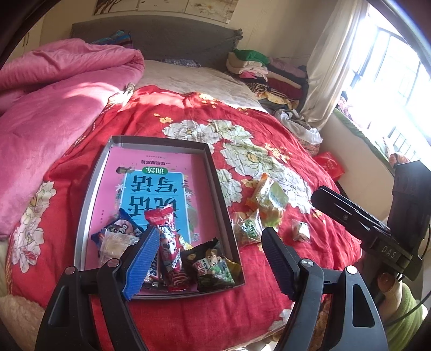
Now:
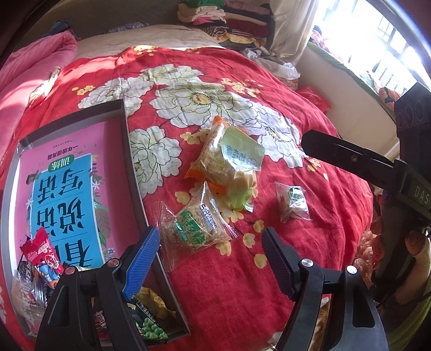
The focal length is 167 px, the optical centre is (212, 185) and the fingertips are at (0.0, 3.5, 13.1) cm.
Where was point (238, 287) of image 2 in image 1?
[267, 271]
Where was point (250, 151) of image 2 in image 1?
[280, 198]
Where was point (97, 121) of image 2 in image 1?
[185, 152]
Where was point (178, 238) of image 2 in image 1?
[241, 234]
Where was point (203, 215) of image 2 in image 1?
[257, 224]
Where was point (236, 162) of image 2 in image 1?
[273, 202]
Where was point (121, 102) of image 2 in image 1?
[205, 146]
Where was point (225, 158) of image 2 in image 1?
[269, 199]
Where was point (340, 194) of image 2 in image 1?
[333, 235]
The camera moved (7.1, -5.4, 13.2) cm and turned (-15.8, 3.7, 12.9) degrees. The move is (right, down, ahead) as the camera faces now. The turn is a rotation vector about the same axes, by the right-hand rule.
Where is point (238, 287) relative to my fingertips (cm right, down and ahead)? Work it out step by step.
In image 1: (267, 271)
Lens distortion: large, but it mostly cancels out here
Corrected for the turn = (267, 271) rotated by (15.8, -3.7, -12.9) degrees = (262, 207)
Parallax in y = 207 - 287 = -80 px
Pixels from centre = 207 - 185 = 22 px
Depth = (focal length * move down - pixels from centre * move ahead) / parallax = (167 * (-5.4) - 22 * 13.2) / (-80) = (-901.8 - 290.4) / (-80) = -1192.2 / (-80) = 14.9 cm
Right of the camera ~ 2.8 cm
Down from the camera ~ 10.6 cm
From the fingertips = (right, down, depth) - fingertips = (2.8, 10.6, 14.9) - (0.0, 3.5, 13.1) = (2.8, 7.1, 1.8) cm
If I closed now, would that point be between the fingertips? no
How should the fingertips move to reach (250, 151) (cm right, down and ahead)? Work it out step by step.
In image 1: (280, 198)
Lens distortion: too large to triangulate
Depth by eye ~ 21.0 cm
Right of the camera ~ 5.0 cm
Down from the camera ~ -4.4 cm
From the fingertips = (right, down, depth) - fingertips = (5.0, -4.4, 21.0) - (0.0, 3.5, 13.1) = (5.0, -7.9, 7.9) cm
If I closed now, would that point be between the fingertips? no
